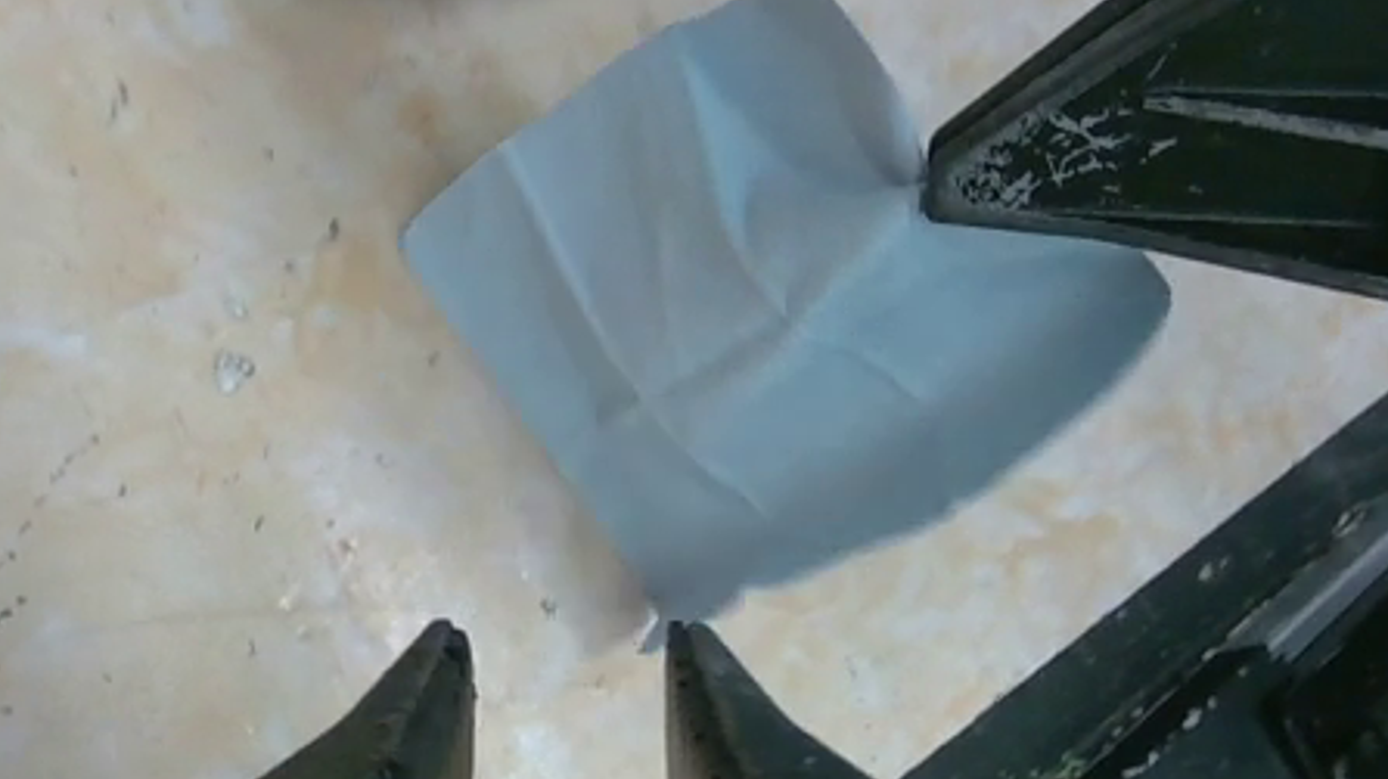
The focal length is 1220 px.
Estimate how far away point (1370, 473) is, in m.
0.459
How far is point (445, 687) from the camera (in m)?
0.122
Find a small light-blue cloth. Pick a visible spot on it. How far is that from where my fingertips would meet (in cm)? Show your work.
Where the fingertips would meet: pixel (570, 655), depth: about 14.9 cm
Small light-blue cloth: pixel (771, 370), depth: about 23.3 cm
Ahead = object depth - fingertip depth = 23.3 - 14.9 = 8.4 cm
Right of the fingertips: about 3.9 cm
Down from the fingertips: about -4.4 cm
Distance = sqrt(ahead^2 + right^2 + down^2) = sqrt(8.4^2 + 3.9^2 + (-4.4)^2) = 10.3 cm
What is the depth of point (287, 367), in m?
0.271
